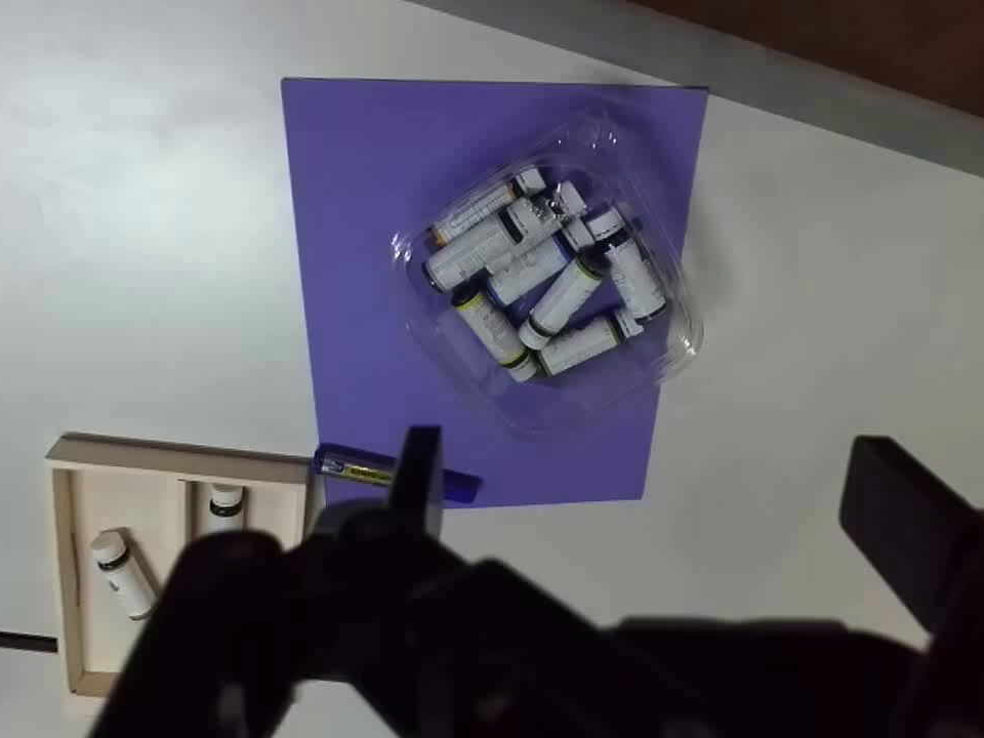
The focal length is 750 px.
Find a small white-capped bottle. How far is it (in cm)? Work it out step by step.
Position in the image: (578, 280)
Endpoints: (525, 343), (600, 254)
Size in the image = sqrt((600 - 525)^2 + (343 - 254)^2) = 116 px
Actual size: about 8.0 cm
Depth = focal length * actual size / size in the image = 750 * 8.0 / 116 = 51.7 cm
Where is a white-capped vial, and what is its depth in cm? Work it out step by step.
Position in the image: (582, 341)
Endpoints: (539, 363), (634, 319)
Size in the image = sqrt((634 - 539)^2 + (363 - 319)^2) = 105 px
Actual size: about 7.2 cm
Depth = focal length * actual size / size in the image = 750 * 7.2 / 105 = 51.4 cm
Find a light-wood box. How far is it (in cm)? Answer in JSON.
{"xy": [131, 485], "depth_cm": 57.0}
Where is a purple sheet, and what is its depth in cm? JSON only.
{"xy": [386, 155], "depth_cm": 46.9}
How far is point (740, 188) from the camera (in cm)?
50.8
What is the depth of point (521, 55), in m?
0.448
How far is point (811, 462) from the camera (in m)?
0.639
